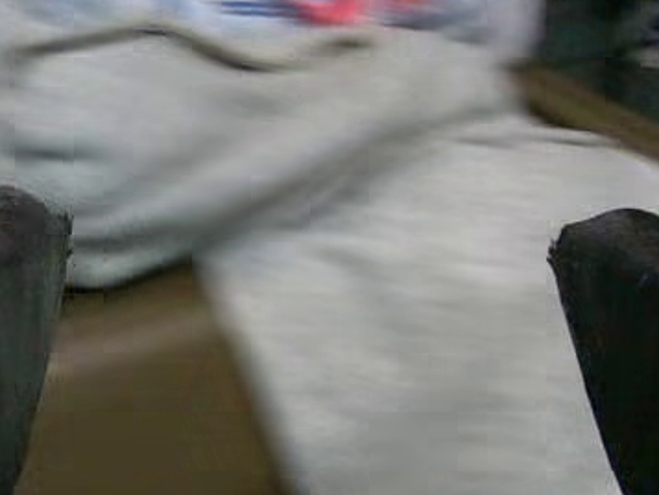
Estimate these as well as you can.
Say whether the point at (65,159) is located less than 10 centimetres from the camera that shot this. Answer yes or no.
no
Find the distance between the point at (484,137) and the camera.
33.3 centimetres
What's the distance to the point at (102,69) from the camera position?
22.3 centimetres
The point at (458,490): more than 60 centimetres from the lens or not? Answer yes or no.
no
